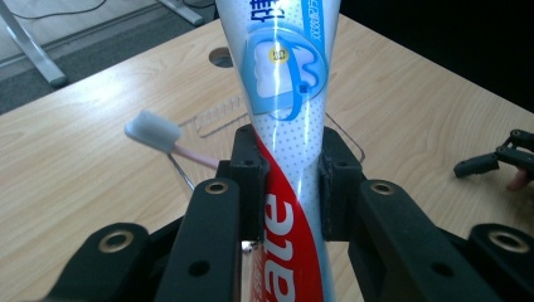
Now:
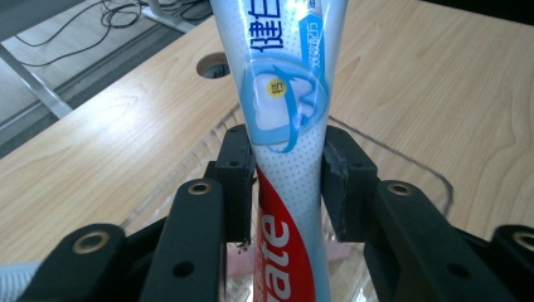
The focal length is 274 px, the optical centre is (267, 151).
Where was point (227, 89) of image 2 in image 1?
[232, 77]
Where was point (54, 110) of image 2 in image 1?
[39, 66]
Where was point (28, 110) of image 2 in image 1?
[10, 60]
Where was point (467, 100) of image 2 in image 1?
[404, 118]
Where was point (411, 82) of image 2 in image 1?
[368, 98]
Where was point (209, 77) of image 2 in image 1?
[218, 65]
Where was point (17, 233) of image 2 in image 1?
[58, 155]
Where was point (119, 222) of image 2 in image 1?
[140, 159]
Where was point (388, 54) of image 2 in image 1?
[357, 75]
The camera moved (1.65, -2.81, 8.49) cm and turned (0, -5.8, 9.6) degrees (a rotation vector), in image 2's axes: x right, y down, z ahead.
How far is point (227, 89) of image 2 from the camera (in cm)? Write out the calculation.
Match in image 1: (232, 77)
Lens distortion: small
Corrected for the turn = (232, 77) rotated by (0, 5.8, -9.6) degrees = (248, 82)
Shift in x = 248 − 227 = 21 px
Pixels from centre = 248 − 267 = -19 px
Depth = (focal length × move right − pixels from centre × move ahead) ÷ shift = (274 × 1.65 − (-19) × 8.49) ÷ 21 = (452.1 − (-161.31)) ÷ 21 = 613.41 ÷ 21 = 29.2 cm
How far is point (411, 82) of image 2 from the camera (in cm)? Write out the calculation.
Match in image 1: (368, 98)
Lens distortion: small
Corrected for the turn = (368, 98) rotated by (0, 5.8, -9.6) degrees = (390, 77)
Shift in x = 390 − 411 = -21 px
Pixels from centre = 390 − 267 = 123 px
Depth = (focal length × move right − pixels from centre × move ahead) ÷ shift = (274 × 1.65 − 123 × 8.49) ÷ (-21) = (452.1 − 1044.27) ÷ (-21) = -592.17 ÷ (-21) = 28.2 cm
